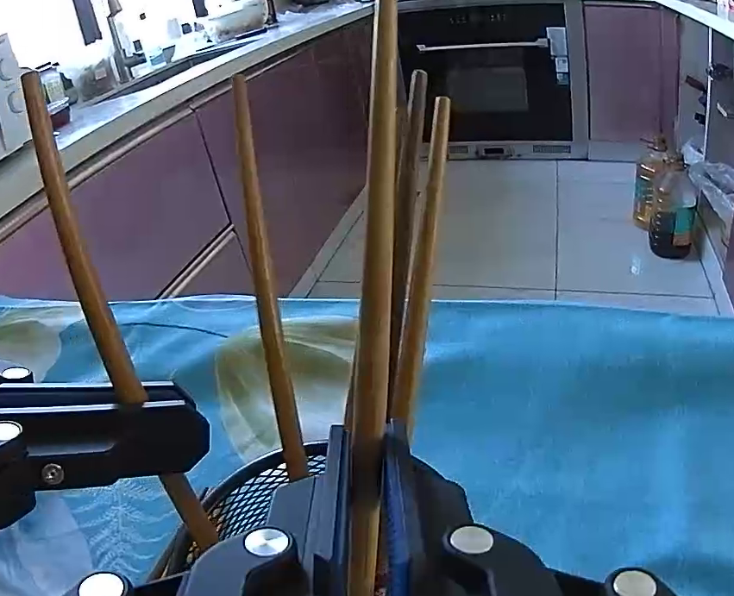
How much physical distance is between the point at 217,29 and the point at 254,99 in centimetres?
78.7

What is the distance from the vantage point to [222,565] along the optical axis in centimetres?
7.0

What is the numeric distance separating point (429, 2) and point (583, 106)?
79.1cm

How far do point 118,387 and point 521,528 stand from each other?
0.599 ft

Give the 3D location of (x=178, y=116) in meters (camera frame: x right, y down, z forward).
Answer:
(-0.399, -0.390, 1.034)

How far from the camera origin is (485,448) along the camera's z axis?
10.01 inches

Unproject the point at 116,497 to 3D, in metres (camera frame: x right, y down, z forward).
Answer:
(-0.145, 0.115, 0.266)

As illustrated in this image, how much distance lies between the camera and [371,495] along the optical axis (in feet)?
0.363

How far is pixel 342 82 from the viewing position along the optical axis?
190.5cm

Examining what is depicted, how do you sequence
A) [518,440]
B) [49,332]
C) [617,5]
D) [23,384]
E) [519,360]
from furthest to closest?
[617,5]
[49,332]
[519,360]
[518,440]
[23,384]

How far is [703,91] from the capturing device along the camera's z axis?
4.476ft

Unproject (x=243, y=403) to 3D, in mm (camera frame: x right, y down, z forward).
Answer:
(-76, 64, 315)

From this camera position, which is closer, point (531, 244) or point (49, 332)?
point (49, 332)

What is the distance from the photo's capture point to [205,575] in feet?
0.222

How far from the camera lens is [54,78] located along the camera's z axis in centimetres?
123.0

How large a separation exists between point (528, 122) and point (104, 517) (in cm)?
228.4

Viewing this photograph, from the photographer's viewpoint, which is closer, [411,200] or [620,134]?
[411,200]

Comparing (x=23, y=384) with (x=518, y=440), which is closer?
(x=23, y=384)

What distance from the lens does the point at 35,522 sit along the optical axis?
0.836 feet

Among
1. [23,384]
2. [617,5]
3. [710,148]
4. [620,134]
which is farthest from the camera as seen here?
[620,134]

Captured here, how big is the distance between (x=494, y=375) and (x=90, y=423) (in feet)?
0.742

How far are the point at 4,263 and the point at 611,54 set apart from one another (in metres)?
2.178

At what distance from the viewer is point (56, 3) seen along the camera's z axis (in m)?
1.310
